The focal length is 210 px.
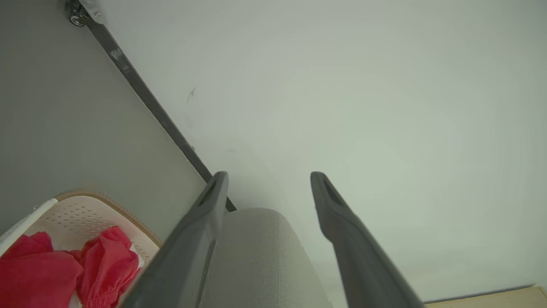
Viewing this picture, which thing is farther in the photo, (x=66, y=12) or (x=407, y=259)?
(x=407, y=259)

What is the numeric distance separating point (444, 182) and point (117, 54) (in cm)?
137.5

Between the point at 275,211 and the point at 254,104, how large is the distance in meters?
0.405

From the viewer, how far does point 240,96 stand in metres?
0.743

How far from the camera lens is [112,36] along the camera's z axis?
0.638 metres

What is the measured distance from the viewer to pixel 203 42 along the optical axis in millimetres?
648

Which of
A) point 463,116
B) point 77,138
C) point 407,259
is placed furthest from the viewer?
point 407,259

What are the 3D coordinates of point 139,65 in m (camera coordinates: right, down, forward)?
(-0.444, -0.280, 0.690)

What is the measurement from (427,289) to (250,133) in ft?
5.983

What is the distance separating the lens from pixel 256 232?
27.55 inches

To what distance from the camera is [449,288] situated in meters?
1.497

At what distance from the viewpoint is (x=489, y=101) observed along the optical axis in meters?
0.697

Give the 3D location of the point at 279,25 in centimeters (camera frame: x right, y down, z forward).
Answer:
(2.0, -36.4, 61.4)

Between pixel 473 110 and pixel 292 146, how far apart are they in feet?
2.172

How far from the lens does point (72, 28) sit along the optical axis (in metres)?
0.557

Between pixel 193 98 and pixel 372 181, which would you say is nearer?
pixel 193 98

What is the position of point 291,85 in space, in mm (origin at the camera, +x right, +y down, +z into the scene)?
(63, -216, 713)

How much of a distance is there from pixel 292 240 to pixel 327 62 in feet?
2.004

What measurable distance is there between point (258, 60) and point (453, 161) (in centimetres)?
88.4

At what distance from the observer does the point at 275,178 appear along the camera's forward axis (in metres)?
0.953

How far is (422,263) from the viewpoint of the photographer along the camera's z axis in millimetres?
1309

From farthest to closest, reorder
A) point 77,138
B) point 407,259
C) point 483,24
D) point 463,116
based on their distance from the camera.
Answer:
point 407,259 > point 463,116 > point 483,24 > point 77,138

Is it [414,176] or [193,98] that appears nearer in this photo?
[193,98]
